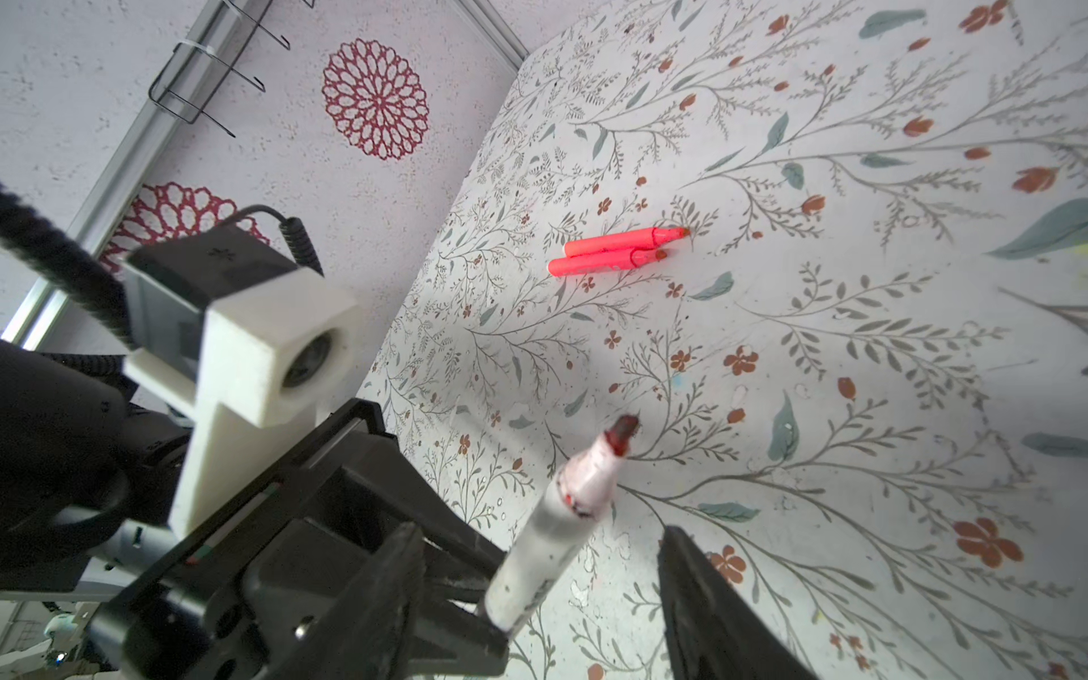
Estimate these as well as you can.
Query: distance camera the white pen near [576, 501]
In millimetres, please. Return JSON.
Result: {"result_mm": 89}
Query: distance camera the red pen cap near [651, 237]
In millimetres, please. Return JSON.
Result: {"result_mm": 278}
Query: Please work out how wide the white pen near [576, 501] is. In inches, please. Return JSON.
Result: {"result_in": 0.6}
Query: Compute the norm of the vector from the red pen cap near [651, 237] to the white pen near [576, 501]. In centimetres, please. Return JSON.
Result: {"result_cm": 22.7}
